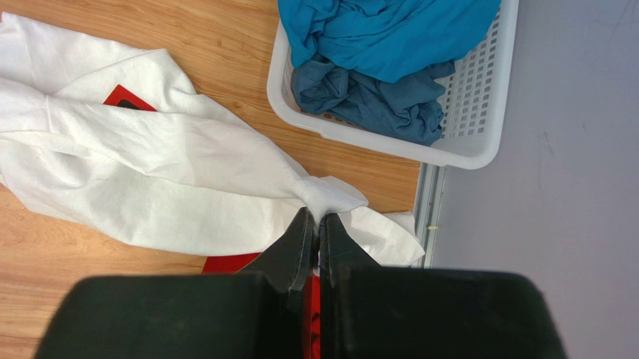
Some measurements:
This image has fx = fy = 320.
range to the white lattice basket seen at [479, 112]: 38.3 cm
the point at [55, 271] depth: 34.6 cm
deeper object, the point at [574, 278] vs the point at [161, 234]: the point at [161, 234]
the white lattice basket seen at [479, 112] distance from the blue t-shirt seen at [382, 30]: 16.2 cm
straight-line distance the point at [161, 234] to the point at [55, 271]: 12.1 cm
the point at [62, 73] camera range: 35.6 cm
